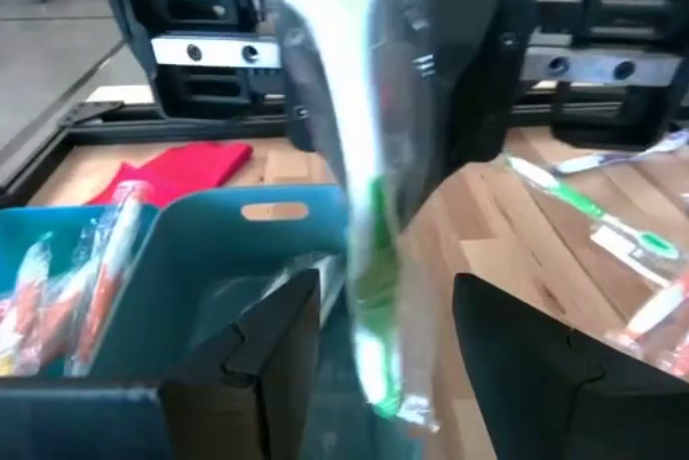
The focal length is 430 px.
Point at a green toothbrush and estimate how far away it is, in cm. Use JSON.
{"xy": [654, 244], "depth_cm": 35.6}
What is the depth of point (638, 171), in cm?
45.8
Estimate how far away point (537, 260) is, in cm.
35.4
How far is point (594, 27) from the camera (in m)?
0.141
